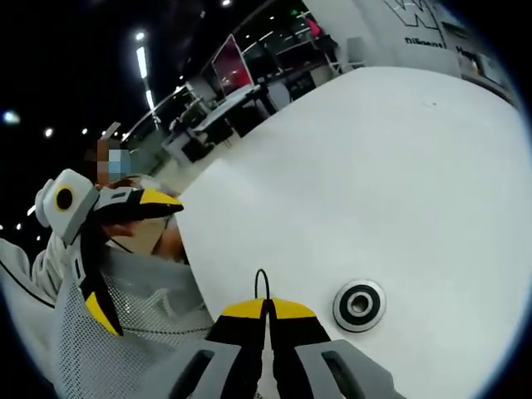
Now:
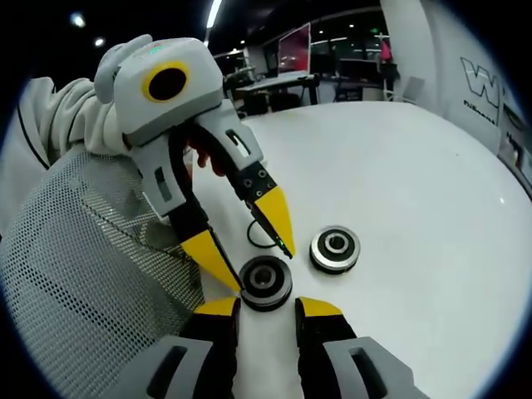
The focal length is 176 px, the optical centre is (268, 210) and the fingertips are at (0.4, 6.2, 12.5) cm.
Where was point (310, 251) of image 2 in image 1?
[334, 319]
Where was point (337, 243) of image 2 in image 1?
[360, 305]
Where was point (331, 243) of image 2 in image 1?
[354, 307]
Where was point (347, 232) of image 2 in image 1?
[369, 285]
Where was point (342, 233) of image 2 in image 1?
[364, 289]
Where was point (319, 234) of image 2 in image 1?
[339, 298]
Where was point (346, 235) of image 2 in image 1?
[368, 291]
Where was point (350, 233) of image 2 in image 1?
[371, 285]
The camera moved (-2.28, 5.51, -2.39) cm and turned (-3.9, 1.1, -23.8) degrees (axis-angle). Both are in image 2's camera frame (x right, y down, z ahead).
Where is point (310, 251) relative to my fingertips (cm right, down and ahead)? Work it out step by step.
In image 1: (334, 319)
Lens distortion: too large to triangulate
Estimated depth ~ 14.2 cm
Right of the camera = (x - centre x) * depth / focal length = (310 - 268) * 14.2 / 176 = 3.4 cm
Down from the camera = (y - centre y) * depth / focal length = (251 - 210) * 14.2 / 176 = 3.3 cm
From the fingertips = (right, down, depth) - fingertips = (3.4, 3.3, 14.2) - (0.4, 6.2, 12.5) = (3.0, -2.9, 1.7) cm
Between the fingers? no
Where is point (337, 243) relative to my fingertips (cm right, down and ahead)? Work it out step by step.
In image 1: (360, 305)
Lens distortion: too large to triangulate
Estimated depth ~ 13.4 cm
Right of the camera ~ 5.6 cm
Down from the camera ~ 2.7 cm
From the fingertips = (right, down, depth) - fingertips = (5.6, 2.7, 13.4) - (0.4, 6.2, 12.5) = (5.2, -3.5, 0.9) cm
Between the fingers? no
